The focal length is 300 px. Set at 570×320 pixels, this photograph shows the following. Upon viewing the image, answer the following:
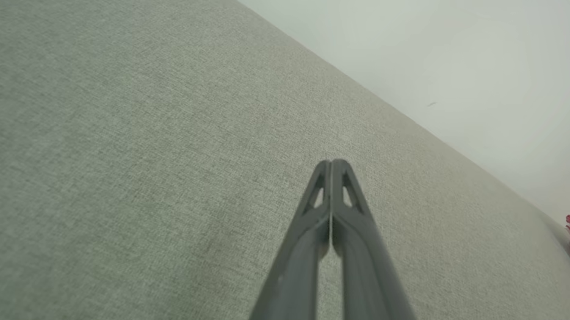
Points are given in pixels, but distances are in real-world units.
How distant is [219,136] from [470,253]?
25.6 centimetres

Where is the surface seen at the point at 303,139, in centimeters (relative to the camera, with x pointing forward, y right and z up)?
(25.2, 1.7, 1.7)

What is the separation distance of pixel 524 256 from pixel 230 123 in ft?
1.218

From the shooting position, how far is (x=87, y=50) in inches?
8.30

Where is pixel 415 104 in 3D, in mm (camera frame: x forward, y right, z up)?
(609, 285, 121)

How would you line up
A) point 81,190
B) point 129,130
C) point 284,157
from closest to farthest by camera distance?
point 81,190
point 129,130
point 284,157

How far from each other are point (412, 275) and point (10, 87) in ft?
0.913

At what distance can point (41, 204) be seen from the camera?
0.477ft

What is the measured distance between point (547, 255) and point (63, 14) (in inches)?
22.82

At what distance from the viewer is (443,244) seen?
25.3 cm

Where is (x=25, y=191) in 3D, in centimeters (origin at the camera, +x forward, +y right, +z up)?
(14.5, -11.6, -1.4)

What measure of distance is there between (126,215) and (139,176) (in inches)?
0.92

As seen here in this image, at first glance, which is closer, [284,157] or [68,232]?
[68,232]

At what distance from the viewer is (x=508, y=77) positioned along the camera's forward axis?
535mm

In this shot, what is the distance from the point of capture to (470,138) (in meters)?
0.626

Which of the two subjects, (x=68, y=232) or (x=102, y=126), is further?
(x=102, y=126)

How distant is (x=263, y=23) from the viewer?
1.297 feet

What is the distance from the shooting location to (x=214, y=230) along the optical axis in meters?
0.171

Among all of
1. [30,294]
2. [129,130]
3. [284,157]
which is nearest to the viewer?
[30,294]

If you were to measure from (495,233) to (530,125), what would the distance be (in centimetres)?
43.1

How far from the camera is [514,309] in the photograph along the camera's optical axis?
0.242 metres

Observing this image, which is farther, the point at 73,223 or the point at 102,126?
the point at 102,126

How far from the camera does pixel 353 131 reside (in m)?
0.305
